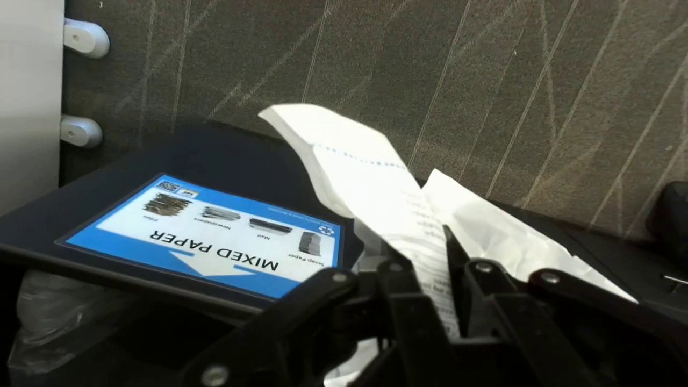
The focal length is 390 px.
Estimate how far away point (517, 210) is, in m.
1.033
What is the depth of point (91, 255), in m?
0.388
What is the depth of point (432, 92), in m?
0.966
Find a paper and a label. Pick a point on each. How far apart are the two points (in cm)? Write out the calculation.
Paper: at (366, 188), depth: about 15.4 cm
Label: at (192, 230), depth: about 47.8 cm
Difference across the image: about 19.9 cm
Depth difference = 47.8 - 15.4 = 32.4 cm
Straight-line distance = sqrt(difference across the image^2 + depth difference^2) = sqrt(19.9^2 + 32.4^2) = 38.0 cm
